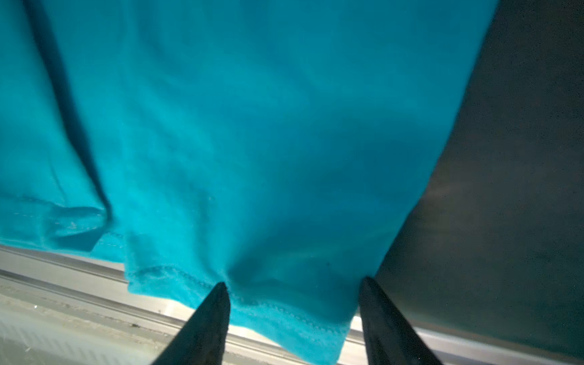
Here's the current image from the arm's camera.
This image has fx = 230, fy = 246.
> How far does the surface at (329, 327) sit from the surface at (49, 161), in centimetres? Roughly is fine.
13 centimetres
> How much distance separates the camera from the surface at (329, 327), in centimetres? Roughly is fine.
10 centimetres
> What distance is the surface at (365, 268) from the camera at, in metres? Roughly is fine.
0.09 metres
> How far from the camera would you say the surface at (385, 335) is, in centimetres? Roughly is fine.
7 centimetres
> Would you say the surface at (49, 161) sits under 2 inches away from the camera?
No
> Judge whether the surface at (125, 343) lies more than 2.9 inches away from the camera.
Yes
